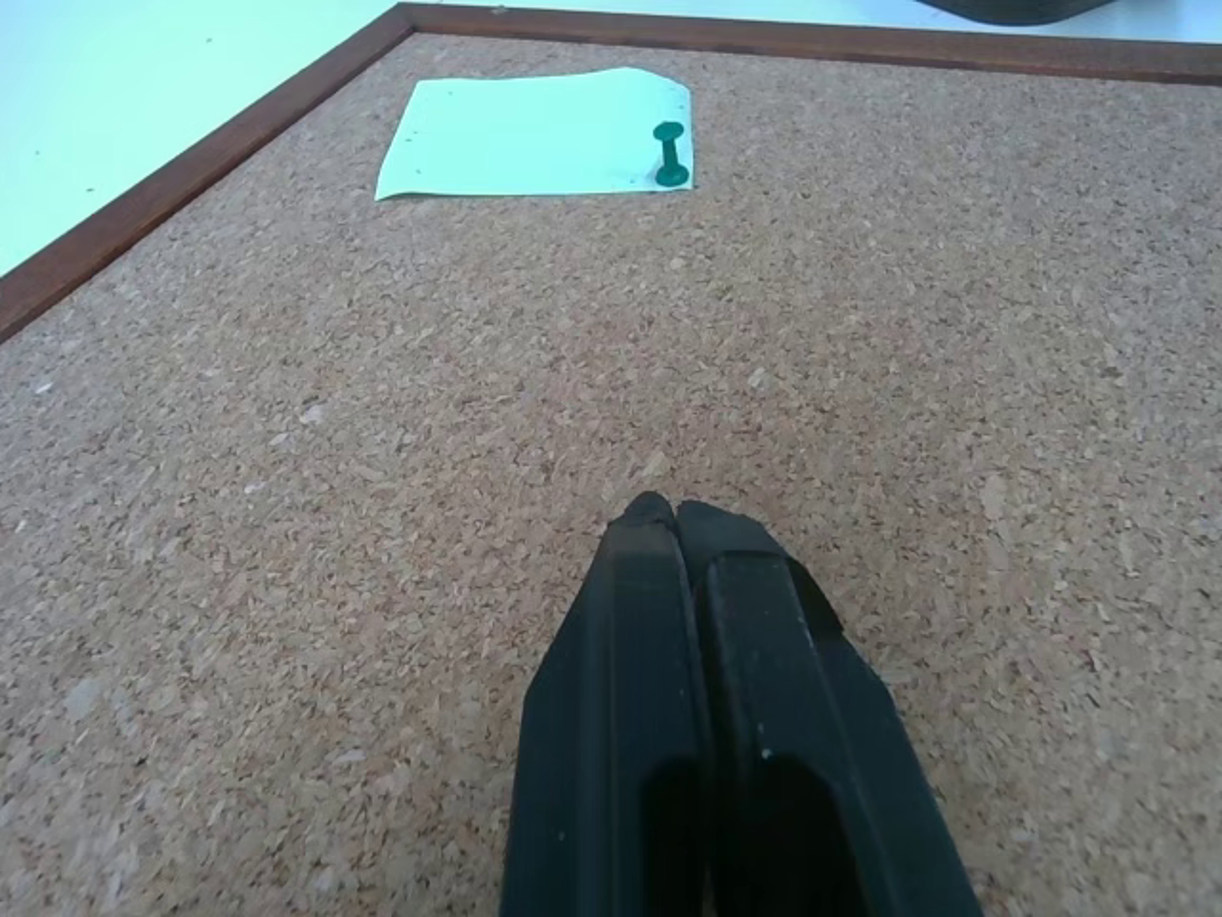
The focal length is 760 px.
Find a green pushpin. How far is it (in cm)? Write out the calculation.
Position in the image: (671, 155)
Edges: (669, 121), (672, 186)
Span in pixels = √((672 - 669)² + (186 - 121)²) = 65 px
Physical span ≈ 1.6 cm
Depth = focal length × physical span / span in pixels = 760 × 1.6 / 65 = 18.7 cm
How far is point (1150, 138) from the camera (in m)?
0.169
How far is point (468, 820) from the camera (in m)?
0.089
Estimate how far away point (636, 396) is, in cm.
13.1
